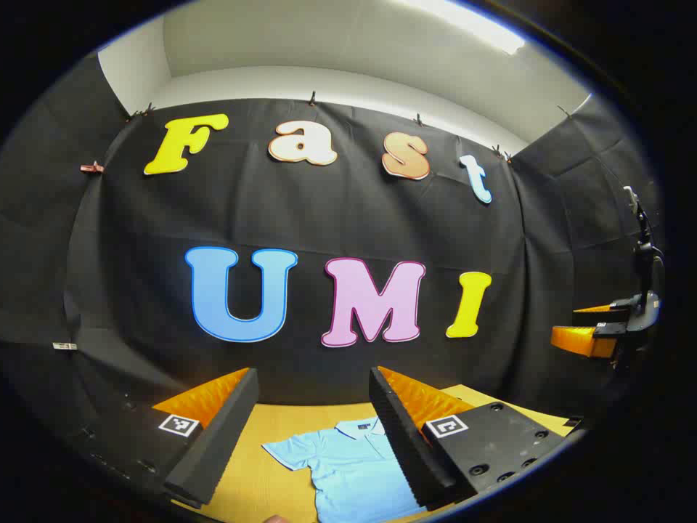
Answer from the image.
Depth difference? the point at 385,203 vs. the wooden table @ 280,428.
Depth difference is 276 mm.
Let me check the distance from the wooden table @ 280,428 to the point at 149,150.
Close to 1192 mm.
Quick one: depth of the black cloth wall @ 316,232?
The depth is 715 mm.
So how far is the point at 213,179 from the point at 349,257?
About 526 mm, straight-line.
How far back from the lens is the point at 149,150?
Roughly 522 mm from the viewpoint.
